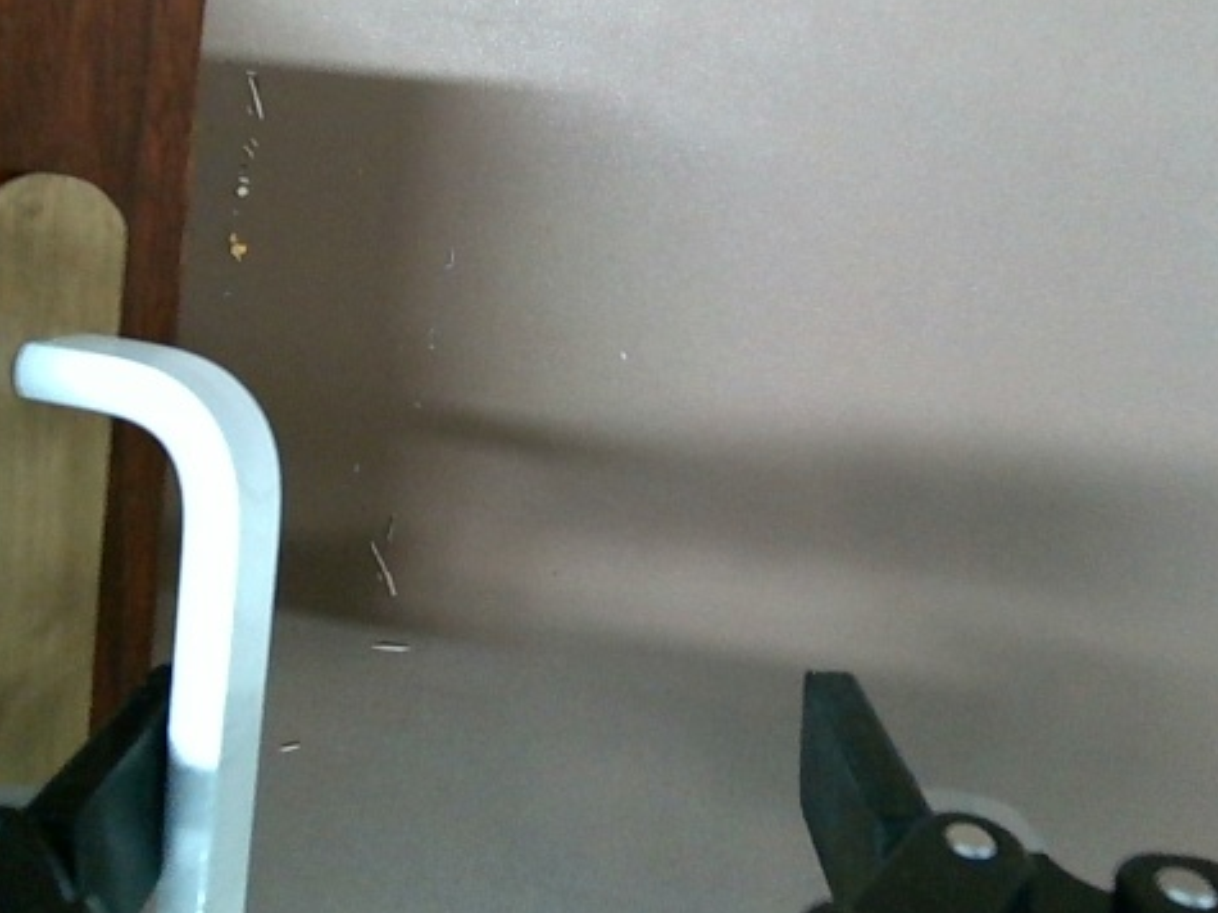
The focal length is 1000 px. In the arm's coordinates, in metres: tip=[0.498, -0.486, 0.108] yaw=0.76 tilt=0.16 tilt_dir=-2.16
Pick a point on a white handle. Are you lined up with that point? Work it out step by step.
White handle: at (203, 419)
Where the gripper would land: (604, 484)
Gap right in the image ≈ -0.030 m
Gap up in the image ≈ 0.054 m
Image right, in the arm's axes = (cos(yaw), sin(yaw)) = (cos(0.76), sin(0.76)) = (0.725, 0.689)
Image up, in the arm's axes = (-sin(yaw), cos(yaw)) = (-0.689, 0.725)
Move = gap right × image right + gap up × image up = -0.030 × (0.725, 0.689) + 0.054 × (-0.689, 0.725) = (-0.059, 0.018) m
Target = tip + move = (0.498, -0.486) + (-0.059, 0.018) = (0.439, -0.468) m
Length of the move = √((-0.059)² + 0.018²) = 0.062 m
Lined up (within 0.02 m)? 0.062 ≥ 0.02, so no
